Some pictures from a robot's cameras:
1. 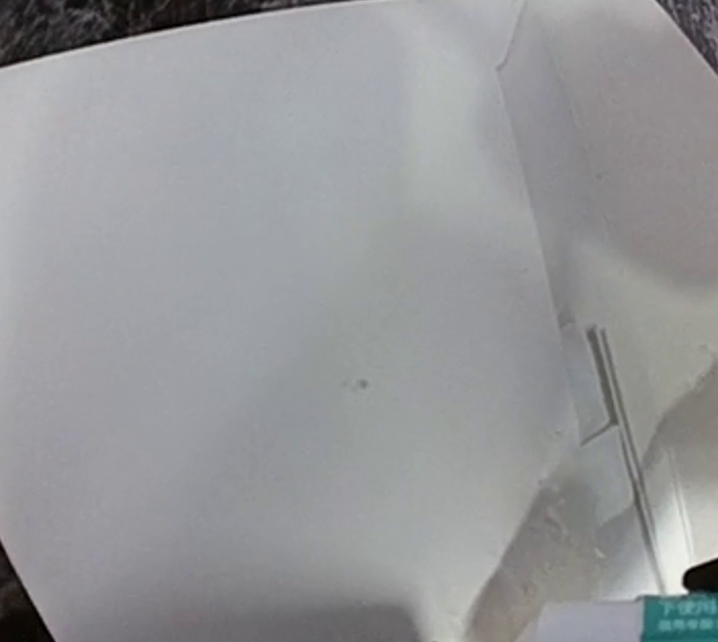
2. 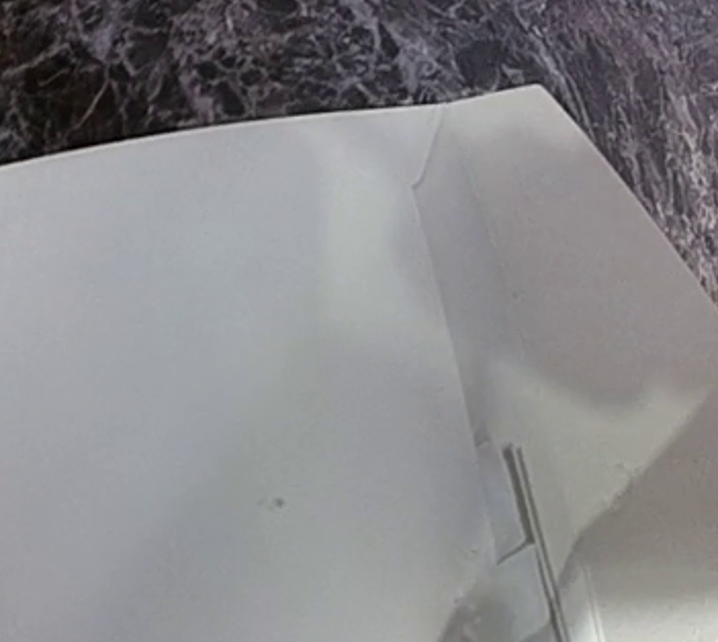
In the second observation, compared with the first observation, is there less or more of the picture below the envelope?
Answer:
less
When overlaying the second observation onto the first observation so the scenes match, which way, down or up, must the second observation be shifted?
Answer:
up
